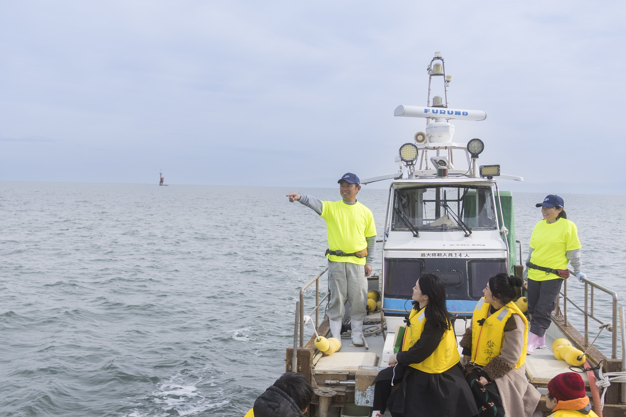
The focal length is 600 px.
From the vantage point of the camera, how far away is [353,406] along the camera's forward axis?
7.49 metres

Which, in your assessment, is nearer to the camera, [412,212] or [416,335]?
[416,335]

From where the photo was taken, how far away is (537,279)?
10.2 metres

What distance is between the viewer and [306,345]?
26.0 feet

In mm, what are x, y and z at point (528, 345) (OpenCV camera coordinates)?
(3102, 2032, 9312)

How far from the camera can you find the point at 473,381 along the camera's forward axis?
695cm

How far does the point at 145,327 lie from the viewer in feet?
59.4

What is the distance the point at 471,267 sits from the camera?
1003cm

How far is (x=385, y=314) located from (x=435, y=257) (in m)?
1.21

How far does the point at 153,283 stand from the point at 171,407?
14059mm

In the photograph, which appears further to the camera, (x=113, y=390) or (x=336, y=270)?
(x=113, y=390)

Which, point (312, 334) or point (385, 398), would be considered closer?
point (385, 398)

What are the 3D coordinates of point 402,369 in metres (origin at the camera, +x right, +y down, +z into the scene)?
(0.96, 1.78, 6.78)

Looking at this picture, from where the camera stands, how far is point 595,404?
652 centimetres

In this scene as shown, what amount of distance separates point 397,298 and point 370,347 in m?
1.02

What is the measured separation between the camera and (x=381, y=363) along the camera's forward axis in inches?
322

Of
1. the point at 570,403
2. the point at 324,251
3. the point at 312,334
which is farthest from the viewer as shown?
the point at 324,251

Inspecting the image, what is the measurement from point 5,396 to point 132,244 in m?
29.9

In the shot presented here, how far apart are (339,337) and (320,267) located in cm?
2487

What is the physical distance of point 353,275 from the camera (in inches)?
352

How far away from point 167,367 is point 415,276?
740cm

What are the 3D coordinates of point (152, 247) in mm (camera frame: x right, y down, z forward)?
(-10806, 2657, 39502)

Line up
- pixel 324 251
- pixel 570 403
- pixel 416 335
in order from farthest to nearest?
pixel 324 251 → pixel 416 335 → pixel 570 403
